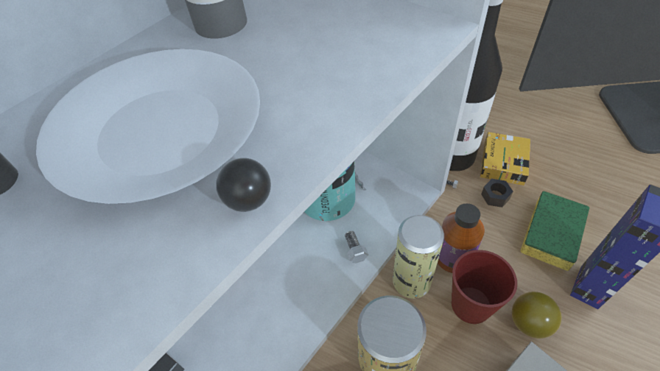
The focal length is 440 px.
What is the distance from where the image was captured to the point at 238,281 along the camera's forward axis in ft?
2.027

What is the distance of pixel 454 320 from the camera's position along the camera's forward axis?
0.579 meters

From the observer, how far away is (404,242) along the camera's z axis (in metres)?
0.505

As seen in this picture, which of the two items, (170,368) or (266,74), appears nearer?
(266,74)

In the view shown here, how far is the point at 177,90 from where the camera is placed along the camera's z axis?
1.376 feet

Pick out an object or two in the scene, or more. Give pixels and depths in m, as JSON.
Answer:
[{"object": "nut", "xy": [499, 188], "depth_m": 0.696}, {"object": "ball", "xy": [536, 315], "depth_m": 0.523}, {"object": "bottle", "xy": [460, 235], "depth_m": 0.555}, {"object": "can", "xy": [417, 255], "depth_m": 0.503}]

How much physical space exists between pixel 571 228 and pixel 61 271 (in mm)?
617

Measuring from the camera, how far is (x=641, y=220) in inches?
17.34

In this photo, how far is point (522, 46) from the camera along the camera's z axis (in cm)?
93.1

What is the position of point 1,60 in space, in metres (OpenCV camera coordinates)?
(-0.302, -0.115, 0.400)

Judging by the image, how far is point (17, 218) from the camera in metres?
0.341

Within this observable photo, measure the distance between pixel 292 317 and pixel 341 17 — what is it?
38.1cm

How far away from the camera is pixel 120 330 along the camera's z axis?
10.99 inches

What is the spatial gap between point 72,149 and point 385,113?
0.269 m

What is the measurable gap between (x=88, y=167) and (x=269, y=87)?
0.172 meters

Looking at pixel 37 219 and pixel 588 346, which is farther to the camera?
pixel 588 346

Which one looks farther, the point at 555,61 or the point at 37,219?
the point at 555,61

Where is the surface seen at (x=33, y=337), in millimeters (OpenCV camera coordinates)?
(-191, 98, 280)
